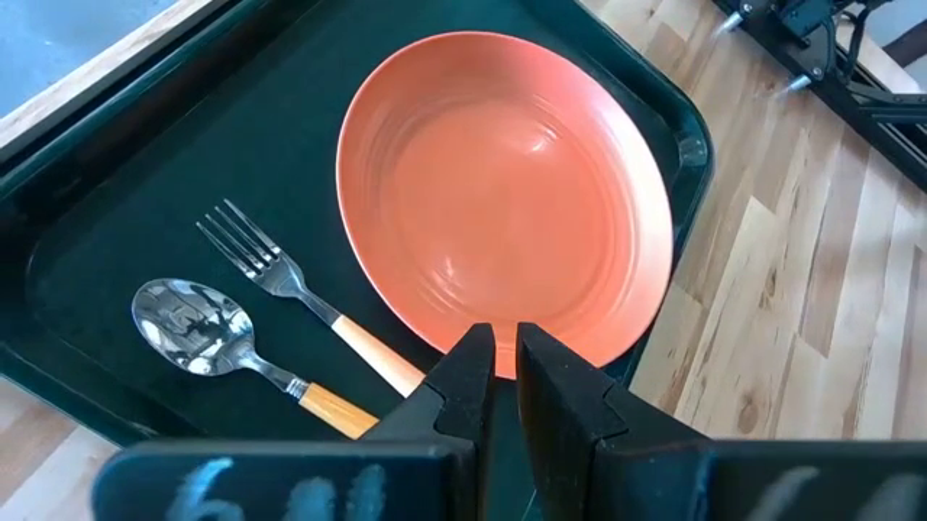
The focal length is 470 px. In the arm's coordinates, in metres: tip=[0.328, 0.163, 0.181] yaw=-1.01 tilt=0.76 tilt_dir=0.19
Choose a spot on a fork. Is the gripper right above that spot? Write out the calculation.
Fork: at (271, 269)
Going straight down, the gripper lands at: (381, 400)
Offset right in the image ~ -0.070 m
Offset up in the image ~ 0.071 m
Image right, in the arm's axes = (cos(yaw), sin(yaw)) = (cos(-1.01), sin(-1.01)) = (0.532, -0.847)
Image up, in the arm's axes = (-sin(yaw), cos(yaw)) = (0.847, 0.532)
Move = offset right * image right + offset up * image up = -0.070 * (0.532, -0.847) + 0.071 * (0.847, 0.532) = (0.023, 0.097) m
Target = tip + move = (0.328, 0.163) + (0.023, 0.097) = (0.351, 0.260) m
Distance to move = sqrt(0.023**2 + 0.097**2) = 0.100 m
Lined up (within 0.02 m)? 0.100 >= 0.02, so no
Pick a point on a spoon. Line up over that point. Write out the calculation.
Spoon: at (194, 326)
Going straight down, the gripper lands at: (381, 400)
Offset right in the image ~ -0.102 m
Offset up in the image ~ 0.033 m
Image right, in the arm's axes = (cos(yaw), sin(yaw)) = (cos(-1.01), sin(-1.01)) = (0.532, -0.847)
Image up, in the arm's axes = (-sin(yaw), cos(yaw)) = (0.847, 0.532)
Move = offset right * image right + offset up * image up = -0.102 * (0.532, -0.847) + 0.033 * (0.847, 0.532) = (-0.026, 0.104) m
Target = tip + move = (0.328, 0.163) + (-0.026, 0.104) = (0.302, 0.267) m
Distance to move = sqrt((-0.026)**2 + 0.104**2) = 0.107 m
Lined up before the move (within 0.02 m)? 0.107 >= 0.02, so no
